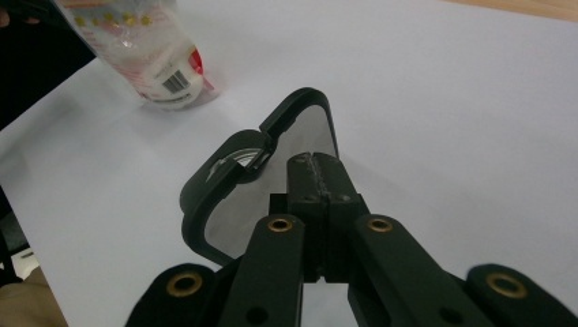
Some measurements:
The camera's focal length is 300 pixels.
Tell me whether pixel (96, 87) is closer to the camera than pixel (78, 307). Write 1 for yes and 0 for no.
0
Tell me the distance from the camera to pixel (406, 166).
Around 9.7 inches.
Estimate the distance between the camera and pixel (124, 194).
Around 12.7 inches.
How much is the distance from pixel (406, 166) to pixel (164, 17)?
Around 10.2 inches.
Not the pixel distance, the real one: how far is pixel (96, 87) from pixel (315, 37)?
Around 13.3 inches.
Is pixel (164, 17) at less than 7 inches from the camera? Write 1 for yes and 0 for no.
0
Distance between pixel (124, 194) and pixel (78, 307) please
Around 4.4 inches.
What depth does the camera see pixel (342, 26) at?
Around 14.4 inches.
